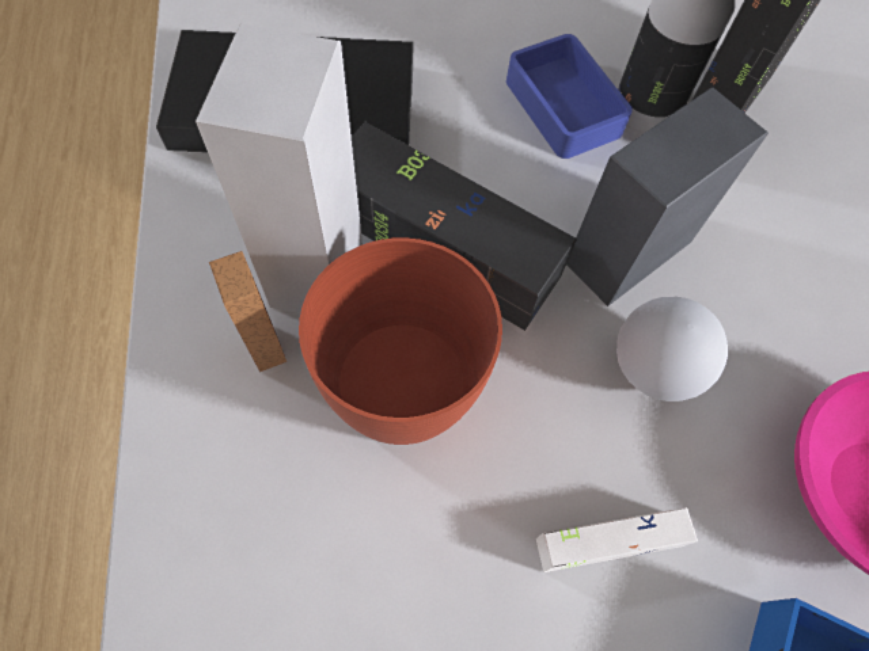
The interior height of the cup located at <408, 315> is 7.5 centimetres.
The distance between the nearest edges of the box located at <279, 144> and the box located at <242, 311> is 1.1 centimetres.
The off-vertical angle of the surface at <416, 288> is 8 degrees.
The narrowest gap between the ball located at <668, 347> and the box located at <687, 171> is 1.7 centimetres.
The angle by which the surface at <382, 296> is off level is 80 degrees.
